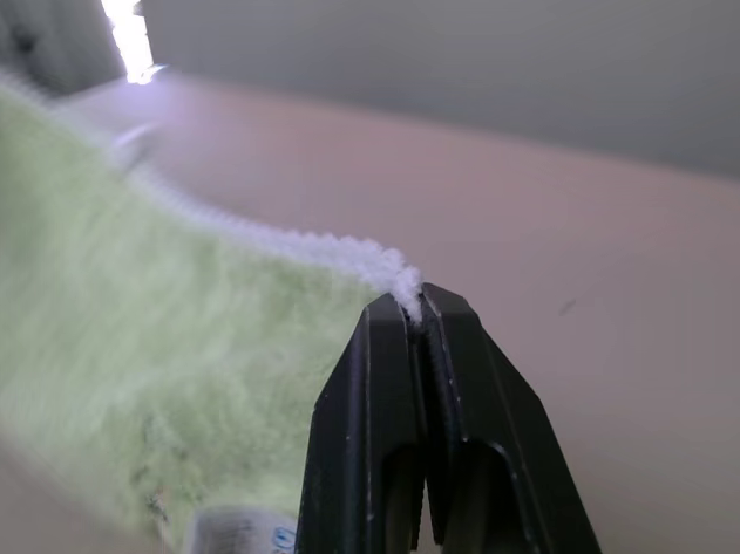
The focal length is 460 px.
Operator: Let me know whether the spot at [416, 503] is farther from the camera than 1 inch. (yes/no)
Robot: Yes
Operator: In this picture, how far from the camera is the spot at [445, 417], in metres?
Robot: In camera coordinates, the spot at [445, 417] has a depth of 0.064 metres.
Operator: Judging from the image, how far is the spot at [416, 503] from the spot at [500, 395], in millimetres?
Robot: Measured in 3D, the distance from the spot at [416, 503] to the spot at [500, 395] is 19 millimetres.
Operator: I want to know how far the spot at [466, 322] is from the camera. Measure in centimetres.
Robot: The z-distance from the camera to the spot at [466, 322] is 7.6 centimetres.
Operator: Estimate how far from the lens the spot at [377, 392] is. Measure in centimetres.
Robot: The spot at [377, 392] is at a depth of 6.3 centimetres.
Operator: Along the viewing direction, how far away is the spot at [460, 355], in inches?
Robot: In this image, the depth of the spot at [460, 355] is roughly 2.7 inches.
